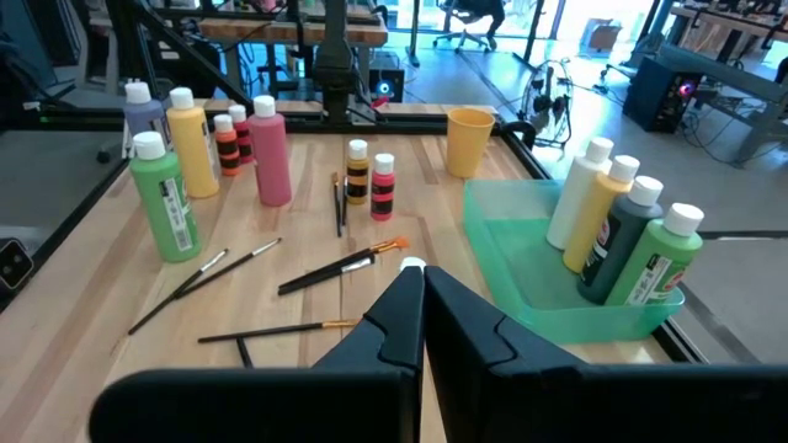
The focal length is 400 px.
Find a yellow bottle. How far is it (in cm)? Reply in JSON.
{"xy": [611, 185], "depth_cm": 46.1}
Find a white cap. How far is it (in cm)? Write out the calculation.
Position in the image: (685, 215)
Endpoints: (675, 234), (690, 206)
Size in the image = √((690 − 675)² + (234 − 206)²) = 32 px
Real size ≈ 3.0 cm
Depth = focal length × real size / size in the image = 400 × 3.0 / 32 = 37.5 cm
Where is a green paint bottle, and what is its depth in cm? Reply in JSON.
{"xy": [156, 174], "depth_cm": 43.1}
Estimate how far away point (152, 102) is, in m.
0.561
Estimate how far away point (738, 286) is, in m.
1.761
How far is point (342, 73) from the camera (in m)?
0.762
